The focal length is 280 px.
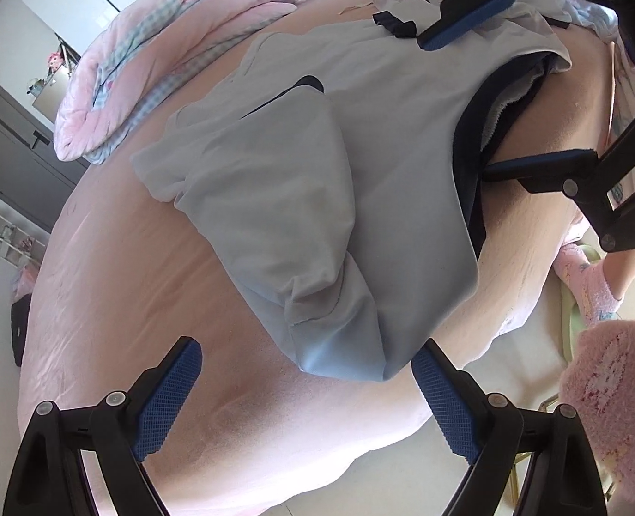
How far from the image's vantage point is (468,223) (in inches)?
4.14

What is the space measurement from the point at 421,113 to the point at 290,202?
0.09 meters

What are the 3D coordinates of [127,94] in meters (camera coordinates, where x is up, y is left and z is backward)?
(0.470, 0.535, -0.579)

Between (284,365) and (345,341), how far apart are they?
3.7 centimetres

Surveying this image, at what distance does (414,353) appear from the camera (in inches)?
3.95

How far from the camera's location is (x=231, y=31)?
60.9 cm

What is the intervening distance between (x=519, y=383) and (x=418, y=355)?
47.4 cm

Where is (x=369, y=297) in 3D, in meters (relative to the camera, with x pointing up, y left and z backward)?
(-0.015, -0.020, -0.106)

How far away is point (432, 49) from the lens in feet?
0.33

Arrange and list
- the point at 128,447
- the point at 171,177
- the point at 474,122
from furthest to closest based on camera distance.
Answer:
the point at 171,177 → the point at 474,122 → the point at 128,447

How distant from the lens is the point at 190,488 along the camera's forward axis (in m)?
0.12

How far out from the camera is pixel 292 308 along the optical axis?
105 mm

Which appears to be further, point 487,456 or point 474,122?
point 474,122

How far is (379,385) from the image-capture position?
11.9cm

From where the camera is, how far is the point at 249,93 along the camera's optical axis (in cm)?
28.2

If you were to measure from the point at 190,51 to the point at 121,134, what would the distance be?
14.40 inches

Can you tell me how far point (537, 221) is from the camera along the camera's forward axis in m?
0.12

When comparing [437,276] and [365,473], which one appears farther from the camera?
[365,473]

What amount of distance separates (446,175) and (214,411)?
0.520 ft

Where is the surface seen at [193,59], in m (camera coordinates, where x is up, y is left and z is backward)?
(0.602, 0.365, -0.645)

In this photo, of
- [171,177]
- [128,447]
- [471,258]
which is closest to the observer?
[128,447]

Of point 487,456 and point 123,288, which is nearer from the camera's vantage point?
point 487,456

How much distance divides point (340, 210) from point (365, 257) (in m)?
0.02
